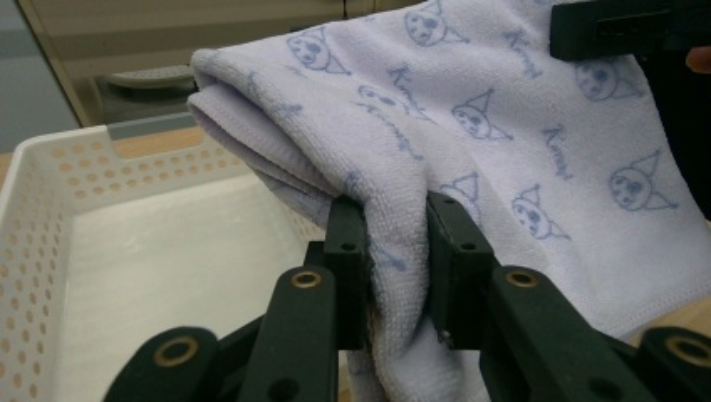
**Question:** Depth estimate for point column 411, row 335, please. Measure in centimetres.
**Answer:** 8.8 centimetres from the camera.

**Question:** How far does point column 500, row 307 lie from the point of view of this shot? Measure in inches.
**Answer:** That's 2.6 inches.

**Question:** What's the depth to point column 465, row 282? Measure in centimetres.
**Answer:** Roughly 7.6 centimetres from the viewpoint.

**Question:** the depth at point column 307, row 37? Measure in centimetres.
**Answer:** Around 14.5 centimetres.

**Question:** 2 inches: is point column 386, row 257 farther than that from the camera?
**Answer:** Yes.

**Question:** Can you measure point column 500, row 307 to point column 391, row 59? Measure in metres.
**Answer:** Estimated: 0.121 metres.

